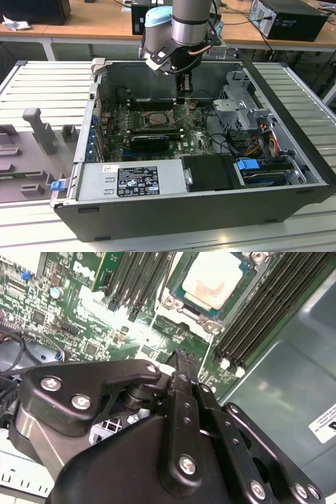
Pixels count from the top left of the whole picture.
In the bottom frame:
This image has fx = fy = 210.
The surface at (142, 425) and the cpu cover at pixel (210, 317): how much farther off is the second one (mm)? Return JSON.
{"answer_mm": 124}
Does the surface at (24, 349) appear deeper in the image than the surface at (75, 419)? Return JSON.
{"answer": true}
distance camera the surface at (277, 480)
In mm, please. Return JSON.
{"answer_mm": 87}
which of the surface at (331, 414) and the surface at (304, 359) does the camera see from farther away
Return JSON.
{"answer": "surface at (304, 359)"}
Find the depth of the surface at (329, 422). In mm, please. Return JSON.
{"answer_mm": 134}
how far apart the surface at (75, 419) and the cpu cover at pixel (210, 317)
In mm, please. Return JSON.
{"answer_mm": 170}
